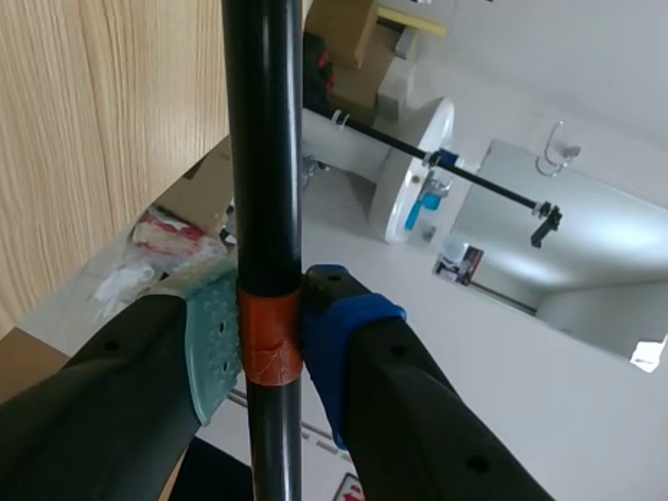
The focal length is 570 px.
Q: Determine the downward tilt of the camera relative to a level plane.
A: Approx. 9°.
